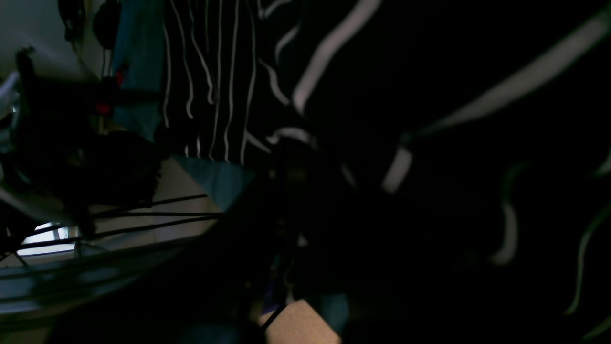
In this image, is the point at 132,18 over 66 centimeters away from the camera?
no

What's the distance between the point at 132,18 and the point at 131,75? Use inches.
around 4 inches

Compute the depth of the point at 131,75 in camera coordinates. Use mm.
around 431 millimeters

